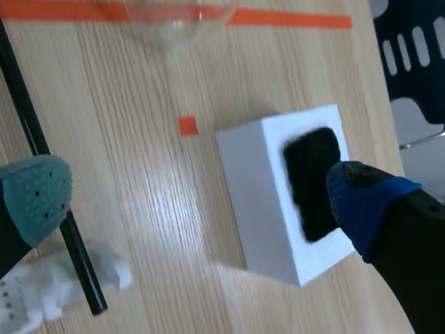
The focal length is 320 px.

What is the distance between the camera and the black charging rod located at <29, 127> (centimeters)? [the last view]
22.9 cm

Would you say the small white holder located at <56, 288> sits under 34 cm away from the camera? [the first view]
yes

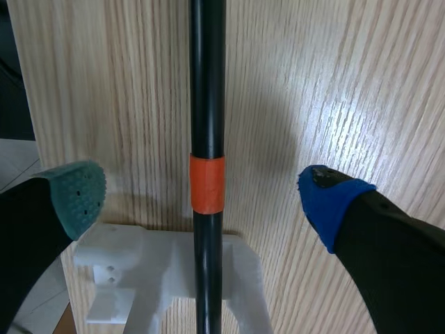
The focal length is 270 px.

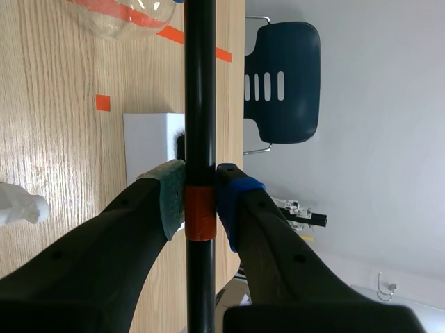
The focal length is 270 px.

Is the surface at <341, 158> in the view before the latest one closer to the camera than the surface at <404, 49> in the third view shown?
yes

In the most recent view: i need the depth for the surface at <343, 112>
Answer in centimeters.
159.3 cm

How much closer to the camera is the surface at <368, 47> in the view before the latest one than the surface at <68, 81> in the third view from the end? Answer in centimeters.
15.6 cm

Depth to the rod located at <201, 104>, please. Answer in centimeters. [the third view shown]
11.5 cm

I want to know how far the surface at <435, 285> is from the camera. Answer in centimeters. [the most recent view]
189.7 cm

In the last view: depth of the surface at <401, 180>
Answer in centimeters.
167.2 cm

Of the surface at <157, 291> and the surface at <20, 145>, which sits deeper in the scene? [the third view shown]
the surface at <157, 291>

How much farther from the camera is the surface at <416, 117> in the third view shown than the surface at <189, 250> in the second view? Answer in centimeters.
132.2 cm

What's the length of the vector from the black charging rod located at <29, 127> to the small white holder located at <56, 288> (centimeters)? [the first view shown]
11.8 cm

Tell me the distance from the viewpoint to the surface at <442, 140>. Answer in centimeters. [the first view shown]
150.5 cm

